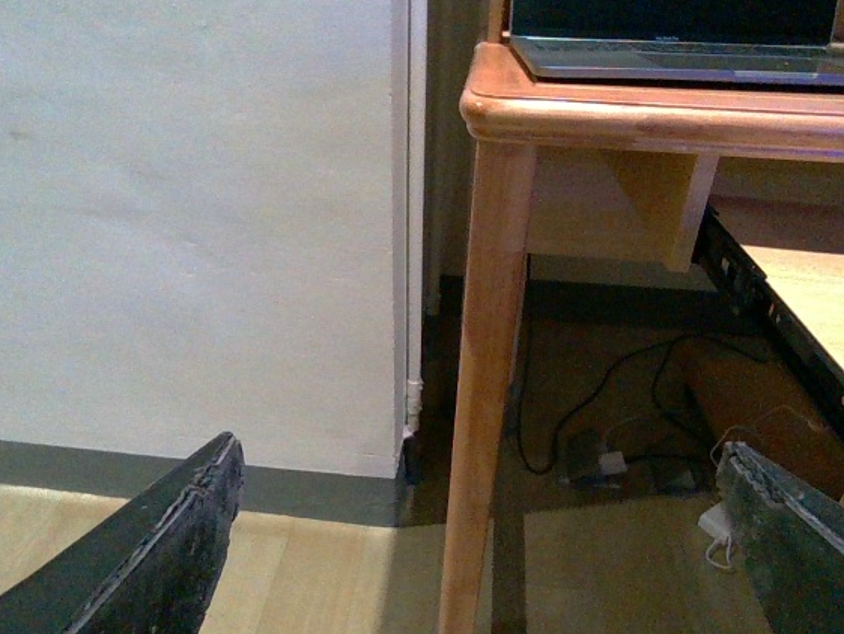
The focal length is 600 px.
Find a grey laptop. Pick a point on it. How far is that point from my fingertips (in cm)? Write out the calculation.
Where the fingertips would meet: at (479, 460), depth ≈ 10.2 cm
Grey laptop: at (683, 23), depth ≈ 54.7 cm
Forward = object depth - fingertip depth = 54.7 - 10.2 = 44.5 cm
Right of the fingertips ≈ 22.8 cm
Down from the fingertips ≈ -30.7 cm
Total distance = √(forward² + right² + down²) = √(44.5² + 22.8² + (-30.7)²) = 58.7 cm
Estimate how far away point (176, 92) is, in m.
0.65
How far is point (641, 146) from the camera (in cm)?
33.9
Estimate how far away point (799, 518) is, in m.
0.08
